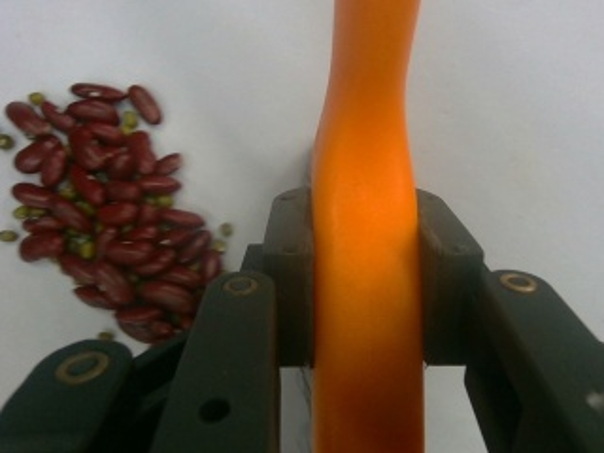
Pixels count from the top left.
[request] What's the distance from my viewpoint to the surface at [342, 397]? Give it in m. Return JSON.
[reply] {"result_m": 0.072}
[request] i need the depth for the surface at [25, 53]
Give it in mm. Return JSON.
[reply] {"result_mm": 142}
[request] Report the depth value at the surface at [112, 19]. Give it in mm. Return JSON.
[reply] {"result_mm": 147}
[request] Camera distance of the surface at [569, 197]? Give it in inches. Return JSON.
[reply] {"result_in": 6.7}
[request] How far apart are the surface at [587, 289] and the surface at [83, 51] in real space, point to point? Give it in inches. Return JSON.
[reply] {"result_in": 8.5}
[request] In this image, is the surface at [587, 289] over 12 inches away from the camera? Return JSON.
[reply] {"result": false}
